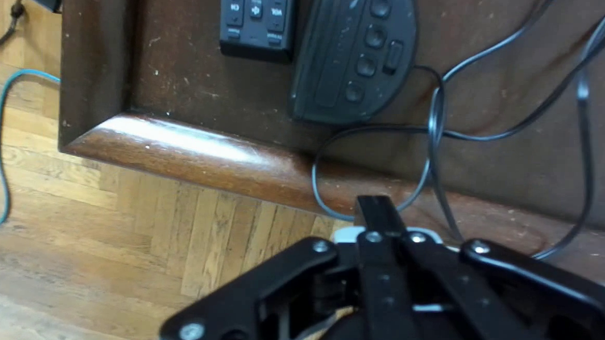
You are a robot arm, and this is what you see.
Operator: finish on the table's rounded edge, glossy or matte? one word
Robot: Glossy
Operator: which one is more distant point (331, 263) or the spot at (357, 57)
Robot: The spot at (357, 57).
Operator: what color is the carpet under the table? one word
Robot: Uncarpeted
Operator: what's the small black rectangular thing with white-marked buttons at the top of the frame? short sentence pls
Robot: It looks like a remote control.
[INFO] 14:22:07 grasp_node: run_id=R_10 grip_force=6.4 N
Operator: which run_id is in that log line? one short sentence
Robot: The run_id is R_10.
